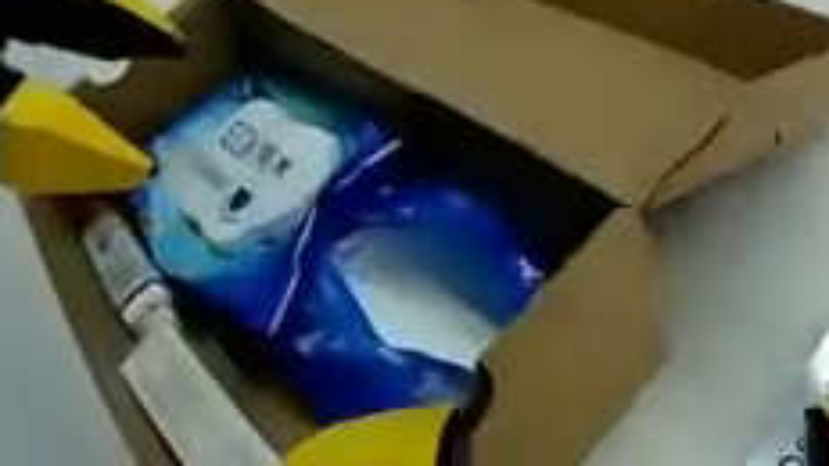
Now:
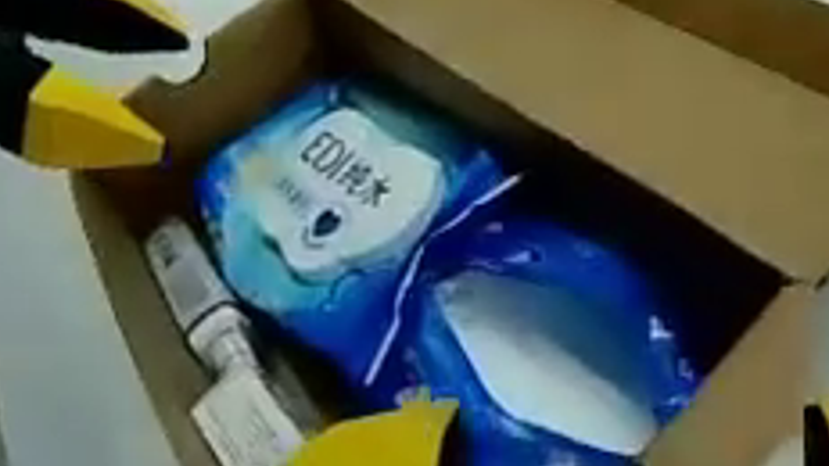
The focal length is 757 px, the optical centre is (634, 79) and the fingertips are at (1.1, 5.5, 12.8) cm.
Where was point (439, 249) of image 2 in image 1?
[332, 208]
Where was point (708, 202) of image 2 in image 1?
[564, 149]
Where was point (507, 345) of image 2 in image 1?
[391, 288]
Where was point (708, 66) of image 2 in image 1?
[581, 37]
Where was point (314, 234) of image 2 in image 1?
[229, 210]
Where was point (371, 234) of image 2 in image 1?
[277, 205]
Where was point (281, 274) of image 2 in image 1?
[201, 248]
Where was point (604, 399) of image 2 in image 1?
[469, 324]
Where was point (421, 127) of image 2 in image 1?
[323, 109]
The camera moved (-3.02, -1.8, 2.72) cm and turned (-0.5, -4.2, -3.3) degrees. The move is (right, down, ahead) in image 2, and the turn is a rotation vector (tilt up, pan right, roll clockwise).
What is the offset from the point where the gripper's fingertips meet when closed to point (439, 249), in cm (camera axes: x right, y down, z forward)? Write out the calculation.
In image 1: (332, 208)
Lens distortion: significant, but it mostly cancels in the depth
Without the rotation = (332, 208) rotated by (0.5, 4.2, 3.3) degrees = (388, 182)
Parallax in y = 182 - 249 = -67 px
Pixels from centre = 182 - 79 = 103 px
Depth = (focal length * move down - pixels from centre * move ahead) / parallax = (757 * (-1.8) - 103 * 2.72) / (-67) = (-1362.6 - 280.16) / (-67) = -1642.76 / (-67) = 24.5 cm
Right of the camera: about -6.6 cm
Down from the camera: about 5.7 cm
From the fingertips = (right, down, depth) - fingertips = (-6.6, 5.7, 24.5) - (1.1, 5.5, 12.8) = (-7.7, 0.2, 11.7) cm
Between the fingers? no
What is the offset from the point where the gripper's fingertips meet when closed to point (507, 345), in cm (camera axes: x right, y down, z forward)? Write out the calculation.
In image 1: (391, 288)
Lens distortion: significant, but it mostly cancels in the depth
Without the rotation = (391, 288) rotated by (0.5, 4.2, 3.3) degrees = (440, 264)
Parallax in y = 264 - 345 = -81 px
Pixels from centre = 264 - 79 = 185 px
Depth = (focal length * move down - pixels from centre * move ahead) / parallax = (757 * (-1.8) - 185 * 2.72) / (-81) = (-1362.6 - 503.2) / (-81) = -1865.8 / (-81) = 23.0 cm
Right of the camera: about -4.0 cm
Down from the camera: about 8.6 cm
From the fingertips = (right, down, depth) - fingertips = (-4.0, 8.6, 23.0) - (1.1, 5.5, 12.8) = (-5.1, 3.1, 10.2) cm
Between the fingers? no
